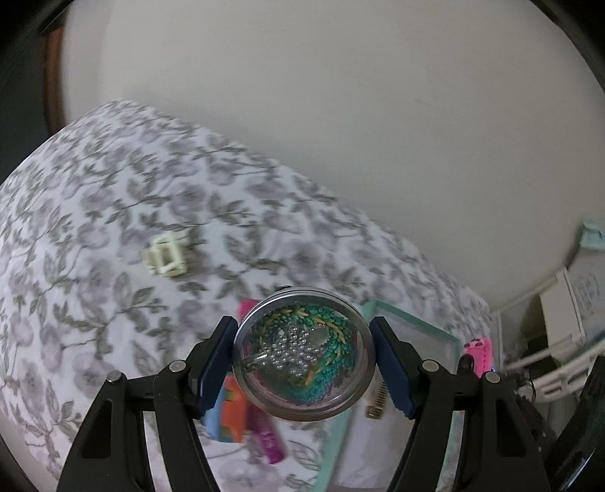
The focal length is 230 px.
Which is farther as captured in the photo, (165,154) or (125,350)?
(165,154)

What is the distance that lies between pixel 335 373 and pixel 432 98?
43.3 cm

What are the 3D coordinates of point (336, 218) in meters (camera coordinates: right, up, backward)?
(0.064, 0.076, -0.420)

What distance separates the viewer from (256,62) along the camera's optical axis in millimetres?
321

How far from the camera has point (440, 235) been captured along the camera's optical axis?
1.469 feet

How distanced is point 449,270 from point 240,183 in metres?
0.510

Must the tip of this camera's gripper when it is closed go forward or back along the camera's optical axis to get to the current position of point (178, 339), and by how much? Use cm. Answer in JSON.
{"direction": "forward", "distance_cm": 9.8}

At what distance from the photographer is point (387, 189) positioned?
1.397ft

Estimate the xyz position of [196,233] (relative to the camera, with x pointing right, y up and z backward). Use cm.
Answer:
(-14.8, 3.8, -30.4)

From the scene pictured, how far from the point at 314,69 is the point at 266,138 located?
175 mm

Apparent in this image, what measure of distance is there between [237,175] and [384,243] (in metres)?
0.307

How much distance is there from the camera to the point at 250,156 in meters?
0.428

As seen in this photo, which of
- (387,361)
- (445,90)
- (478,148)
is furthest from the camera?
(478,148)

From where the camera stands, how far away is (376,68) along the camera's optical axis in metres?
0.279

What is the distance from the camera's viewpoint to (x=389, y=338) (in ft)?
0.288

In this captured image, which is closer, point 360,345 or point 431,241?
point 360,345

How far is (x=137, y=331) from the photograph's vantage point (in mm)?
211

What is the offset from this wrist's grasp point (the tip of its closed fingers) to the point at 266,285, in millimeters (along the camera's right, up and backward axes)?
(-46, 1, -176)

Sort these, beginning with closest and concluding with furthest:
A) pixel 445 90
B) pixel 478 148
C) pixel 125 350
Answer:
pixel 125 350, pixel 445 90, pixel 478 148

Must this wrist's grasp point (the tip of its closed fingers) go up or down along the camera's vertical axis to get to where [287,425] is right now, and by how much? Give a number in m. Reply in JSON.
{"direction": "down", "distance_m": 0.158}

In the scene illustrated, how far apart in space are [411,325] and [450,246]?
0.233 m

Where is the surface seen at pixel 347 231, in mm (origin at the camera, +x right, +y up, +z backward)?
(84, 53, -416)

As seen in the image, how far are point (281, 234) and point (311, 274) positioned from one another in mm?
74

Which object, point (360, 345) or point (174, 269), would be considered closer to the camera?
point (360, 345)

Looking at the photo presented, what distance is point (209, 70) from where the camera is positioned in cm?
34.5

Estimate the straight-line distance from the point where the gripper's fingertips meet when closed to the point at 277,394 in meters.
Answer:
0.046

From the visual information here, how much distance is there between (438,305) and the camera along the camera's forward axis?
417 mm
